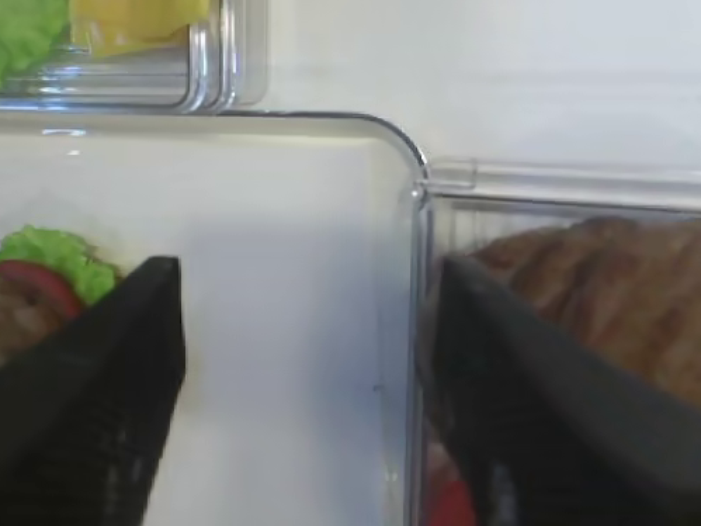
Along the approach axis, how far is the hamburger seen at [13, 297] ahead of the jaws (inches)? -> 6.8 in
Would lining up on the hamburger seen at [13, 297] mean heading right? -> No
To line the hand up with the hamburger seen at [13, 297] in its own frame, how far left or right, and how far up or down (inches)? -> Left 5.3 in / down 3.8 in
